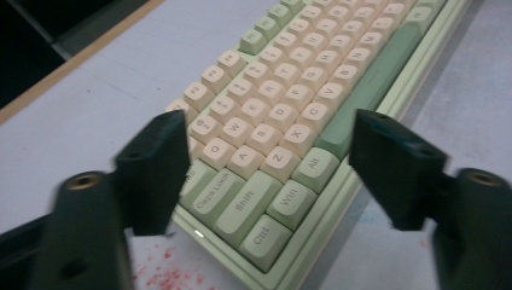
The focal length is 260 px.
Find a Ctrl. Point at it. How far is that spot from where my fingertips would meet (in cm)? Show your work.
Where the fingertips would meet: pixel (267, 133), depth ≈ 10.8 cm
Ctrl: pixel (266, 241), depth ≈ 12.3 cm
Forward = object depth − fingertip depth = 12.3 − 10.8 = 1.5 cm
Right of the fingertips ≈ 0.0 cm
Down from the fingertips ≈ 5.0 cm
Total distance = √(forward² + right² + down²) = √(1.5² + 0.0² + 5.0²) = 5.2 cm
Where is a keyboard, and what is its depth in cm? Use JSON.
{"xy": [331, 57], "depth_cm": 18.3}
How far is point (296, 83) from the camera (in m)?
0.179
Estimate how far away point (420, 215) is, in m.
0.078
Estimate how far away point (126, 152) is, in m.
0.076
